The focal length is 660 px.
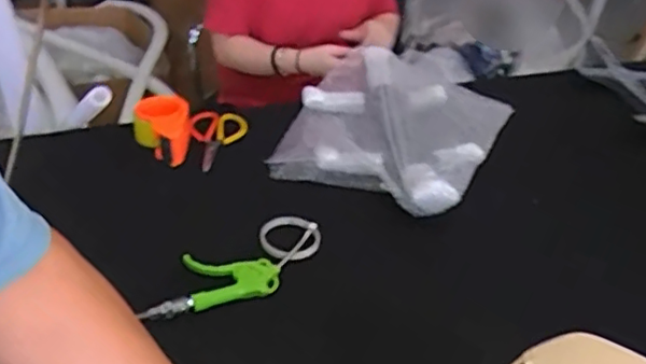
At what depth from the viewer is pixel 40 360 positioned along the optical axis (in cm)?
43.8

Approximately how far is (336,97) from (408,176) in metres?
0.29

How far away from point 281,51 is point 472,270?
68.1 cm

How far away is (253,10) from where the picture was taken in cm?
142.1

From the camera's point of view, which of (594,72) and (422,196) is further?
(594,72)

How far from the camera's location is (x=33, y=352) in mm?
438

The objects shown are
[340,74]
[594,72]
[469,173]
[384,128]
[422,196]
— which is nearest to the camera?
[422,196]

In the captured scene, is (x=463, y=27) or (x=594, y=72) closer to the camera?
(x=594, y=72)

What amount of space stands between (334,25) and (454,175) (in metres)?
0.50

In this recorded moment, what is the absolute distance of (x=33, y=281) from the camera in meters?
0.44

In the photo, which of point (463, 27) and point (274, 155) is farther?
point (463, 27)

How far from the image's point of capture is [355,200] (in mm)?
1021

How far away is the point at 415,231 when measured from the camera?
97.6cm

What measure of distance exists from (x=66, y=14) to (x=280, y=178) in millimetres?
1637

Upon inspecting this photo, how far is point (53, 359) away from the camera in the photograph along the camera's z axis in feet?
1.44

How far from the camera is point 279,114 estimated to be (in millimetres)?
1403

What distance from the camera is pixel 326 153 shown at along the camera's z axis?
1074 millimetres

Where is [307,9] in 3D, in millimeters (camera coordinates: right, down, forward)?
(-33, -366, 1395)

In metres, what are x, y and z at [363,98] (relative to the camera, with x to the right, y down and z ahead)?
(0.076, -0.157, 1.241)

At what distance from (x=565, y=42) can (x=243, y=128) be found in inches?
44.47

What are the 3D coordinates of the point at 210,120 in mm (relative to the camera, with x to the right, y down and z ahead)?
(-201, -110, 1173)

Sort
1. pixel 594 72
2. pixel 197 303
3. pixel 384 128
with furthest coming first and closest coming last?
pixel 594 72 > pixel 384 128 > pixel 197 303

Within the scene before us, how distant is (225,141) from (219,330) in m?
0.42
